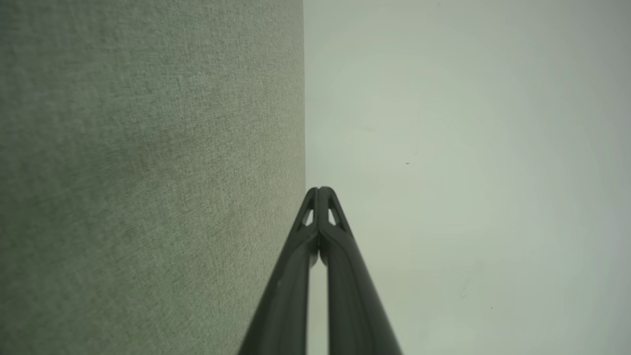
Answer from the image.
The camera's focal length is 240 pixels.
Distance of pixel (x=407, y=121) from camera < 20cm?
no
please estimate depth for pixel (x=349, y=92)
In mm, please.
547mm
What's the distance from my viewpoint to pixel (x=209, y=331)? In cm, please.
16.4cm
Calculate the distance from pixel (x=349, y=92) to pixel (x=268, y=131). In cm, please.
39.6cm
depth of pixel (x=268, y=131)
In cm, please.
21.6cm
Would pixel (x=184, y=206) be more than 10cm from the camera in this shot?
yes
